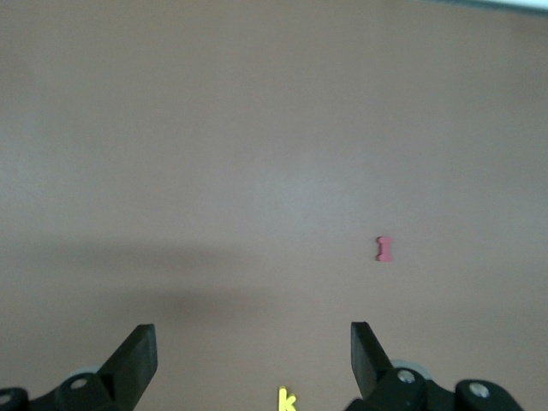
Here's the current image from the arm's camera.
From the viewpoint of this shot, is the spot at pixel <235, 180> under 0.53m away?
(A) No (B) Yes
(B) Yes
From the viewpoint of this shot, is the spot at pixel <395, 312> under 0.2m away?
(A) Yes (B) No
(B) No
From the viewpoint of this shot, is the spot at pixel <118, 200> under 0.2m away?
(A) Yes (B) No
(B) No
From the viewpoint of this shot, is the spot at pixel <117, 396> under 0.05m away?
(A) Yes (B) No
(B) No
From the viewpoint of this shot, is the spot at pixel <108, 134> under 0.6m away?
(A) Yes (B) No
(A) Yes
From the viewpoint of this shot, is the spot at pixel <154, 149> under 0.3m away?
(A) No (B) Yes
(A) No
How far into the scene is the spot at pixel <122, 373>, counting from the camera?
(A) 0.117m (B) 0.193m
(A) 0.117m
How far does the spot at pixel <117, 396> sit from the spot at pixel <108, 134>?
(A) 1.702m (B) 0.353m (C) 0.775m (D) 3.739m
(B) 0.353m
